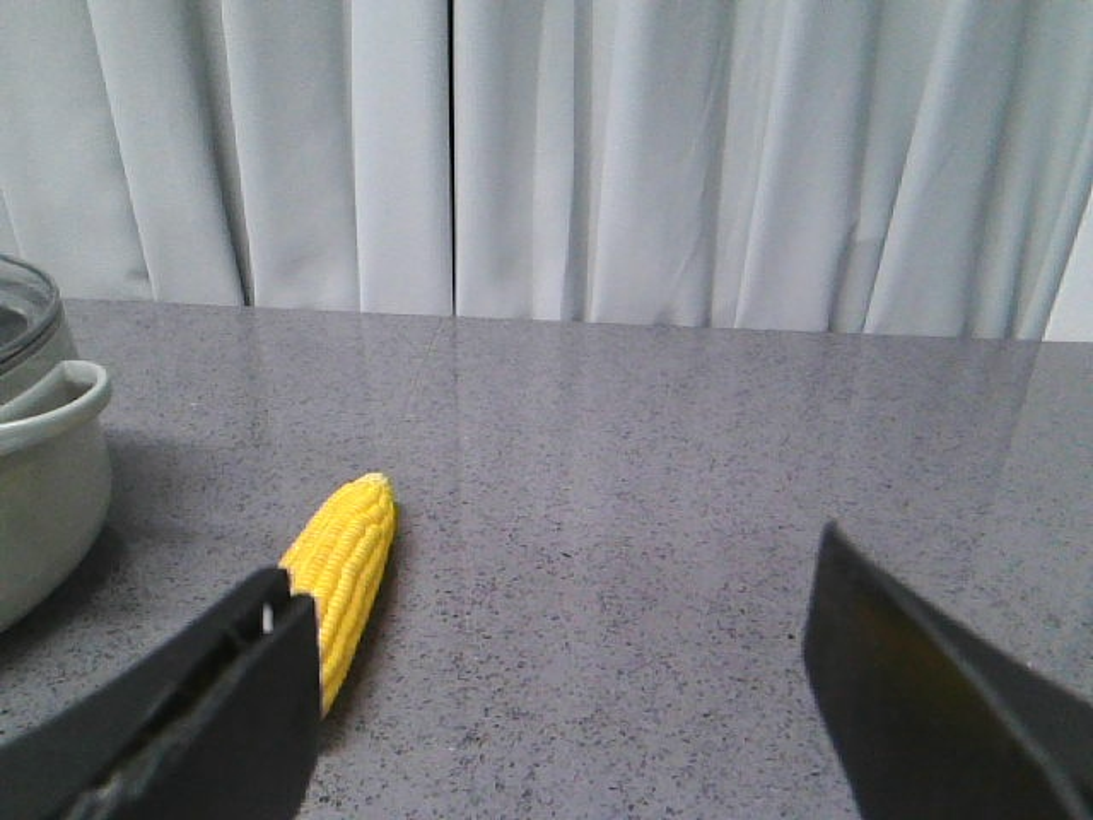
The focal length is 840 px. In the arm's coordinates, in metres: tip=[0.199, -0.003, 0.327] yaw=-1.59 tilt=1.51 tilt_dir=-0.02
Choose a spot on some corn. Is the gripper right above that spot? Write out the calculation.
Corn: pixel (335, 559)
Going straight down, the gripper lands: below the image
Offset right in the image ~ -0.106 m
Offset up in the image ~ 0.238 m
Image right, in the arm's axes = (cos(yaw), sin(yaw)) = (cos(-1.59), sin(-1.59)) = (-0.019, -1.000)
Image up, in the arm's axes = (-sin(yaw), cos(yaw)) = (1.000, -0.019)
Move = offset right * image right + offset up * image up = -0.106 * (-0.019, -1.000) + 0.238 * (1.000, -0.019) = (0.240, 0.101) m
Target = tip + move = (0.199, -0.003) + (0.240, 0.101) = (0.439, 0.098) m
Distance to move = sqrt(0.240**2 + 0.101**2) = 0.260 m
Lined up (within 0.02 m)? 0.260 >= 0.02, so no
